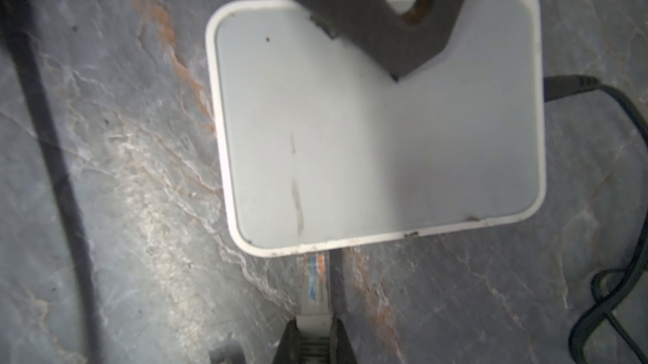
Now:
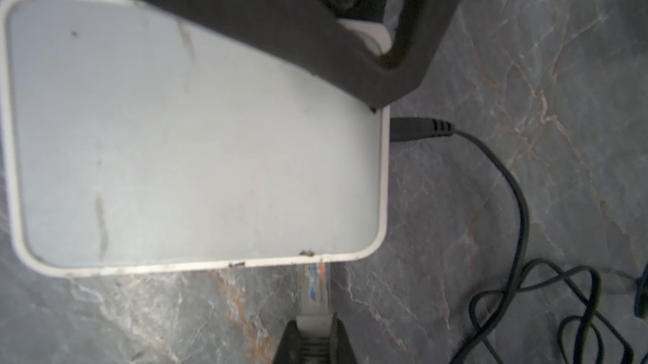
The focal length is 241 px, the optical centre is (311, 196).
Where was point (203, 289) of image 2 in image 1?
[331, 256]
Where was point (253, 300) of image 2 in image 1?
[375, 269]
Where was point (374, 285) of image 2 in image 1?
[492, 258]
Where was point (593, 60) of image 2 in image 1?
out of view
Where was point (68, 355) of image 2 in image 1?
[214, 312]
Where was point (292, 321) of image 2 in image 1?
on the gripper
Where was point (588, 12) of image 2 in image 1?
out of view
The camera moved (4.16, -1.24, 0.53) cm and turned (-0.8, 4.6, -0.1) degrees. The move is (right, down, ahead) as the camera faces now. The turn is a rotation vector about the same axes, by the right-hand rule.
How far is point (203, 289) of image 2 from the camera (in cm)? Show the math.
Same point in image 1: (331, 256)
Lens distortion: small
With the camera's turn undone = (331, 256) rotated by (0.8, -4.6, 0.1) degrees = (311, 252)
Disparity in x = 311 − 203 = 108 px
Pixels from centre = 311 − 311 = 0 px
Depth = (focal length × move right − pixels from centre × move ahead) ÷ disparity = (241 × 4.16 − 0 × 0.53) ÷ 108 = (1002.56 − 0) ÷ 108 = 1002.56 ÷ 108 = 9.3 cm
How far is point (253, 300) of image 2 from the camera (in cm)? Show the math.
Same point in image 1: (375, 269)
Lens distortion: small
With the camera's turn undone = (375, 269) rotated by (0.8, -4.6, 0.1) degrees = (354, 264)
Disparity in x = 354 − 253 = 101 px
Pixels from centre = 354 − 311 = 43 px
Depth = (focal length × move right − pixels from centre × move ahead) ÷ disparity = (241 × 4.16 − 43 × 0.53) ÷ 101 = (1002.56 − 22.79) ÷ 101 = 979.77 ÷ 101 = 9.7 cm
